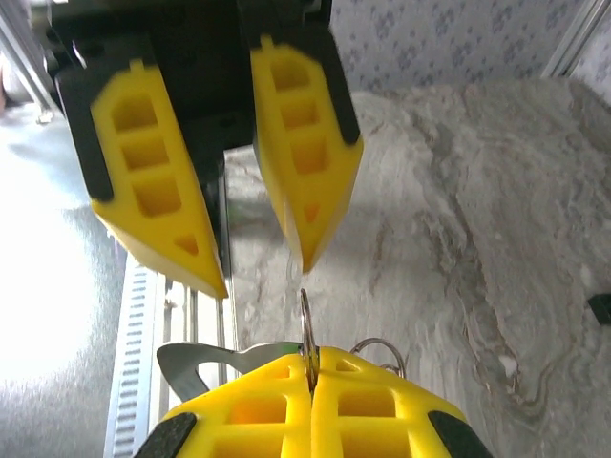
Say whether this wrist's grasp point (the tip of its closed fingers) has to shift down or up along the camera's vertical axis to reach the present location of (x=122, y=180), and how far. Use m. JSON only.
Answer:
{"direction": "up", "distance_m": 0.048}

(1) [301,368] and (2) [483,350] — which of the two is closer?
(1) [301,368]

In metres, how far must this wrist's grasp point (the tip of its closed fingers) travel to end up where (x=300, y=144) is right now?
0.061

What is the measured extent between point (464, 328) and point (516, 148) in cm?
35.8

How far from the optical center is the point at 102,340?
412 millimetres

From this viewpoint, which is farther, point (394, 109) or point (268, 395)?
point (394, 109)

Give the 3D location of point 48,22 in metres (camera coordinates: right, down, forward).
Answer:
(-0.075, -0.060, 0.108)

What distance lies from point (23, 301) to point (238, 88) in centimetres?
45.1

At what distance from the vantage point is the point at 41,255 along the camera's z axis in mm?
473

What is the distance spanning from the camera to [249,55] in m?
0.109

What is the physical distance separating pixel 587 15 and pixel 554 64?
0.098 meters

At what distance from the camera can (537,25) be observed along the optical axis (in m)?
0.726

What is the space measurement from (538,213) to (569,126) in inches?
9.64

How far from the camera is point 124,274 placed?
0.462 meters

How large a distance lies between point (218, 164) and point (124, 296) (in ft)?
1.142

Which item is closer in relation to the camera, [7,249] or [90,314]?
[90,314]

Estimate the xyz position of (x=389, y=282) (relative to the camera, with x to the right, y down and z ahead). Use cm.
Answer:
(10.3, 6.6, 46.3)

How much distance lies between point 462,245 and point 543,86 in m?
0.469

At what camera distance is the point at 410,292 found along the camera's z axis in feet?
1.495

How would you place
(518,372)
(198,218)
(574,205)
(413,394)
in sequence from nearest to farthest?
(413,394) < (198,218) < (518,372) < (574,205)

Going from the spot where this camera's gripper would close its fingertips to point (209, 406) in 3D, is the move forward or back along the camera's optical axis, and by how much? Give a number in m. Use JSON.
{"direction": "back", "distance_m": 0.027}

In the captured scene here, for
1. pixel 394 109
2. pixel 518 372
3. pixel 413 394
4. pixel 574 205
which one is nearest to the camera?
pixel 413 394

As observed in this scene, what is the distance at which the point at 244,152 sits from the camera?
597 mm

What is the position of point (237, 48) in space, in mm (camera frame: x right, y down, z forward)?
(-24, -61, 126)

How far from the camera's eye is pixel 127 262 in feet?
1.548

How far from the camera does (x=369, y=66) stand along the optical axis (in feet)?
2.390

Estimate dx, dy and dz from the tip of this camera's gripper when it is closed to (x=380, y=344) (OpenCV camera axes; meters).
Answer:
(0.081, 0.094, 0.323)
